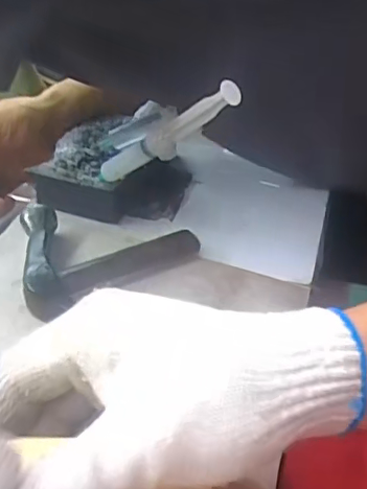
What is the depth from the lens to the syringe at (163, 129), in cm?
41.6
